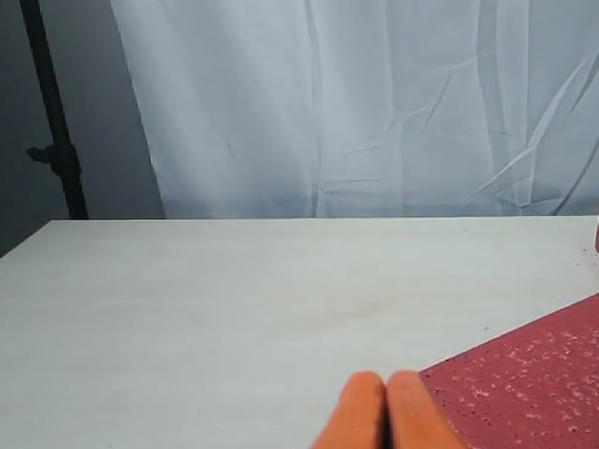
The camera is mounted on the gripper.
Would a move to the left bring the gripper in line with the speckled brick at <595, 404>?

no

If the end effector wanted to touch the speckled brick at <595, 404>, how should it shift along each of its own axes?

11.9 cm right, then 12.0 cm down, then 18.2 cm forward

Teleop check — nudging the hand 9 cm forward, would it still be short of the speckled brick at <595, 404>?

yes

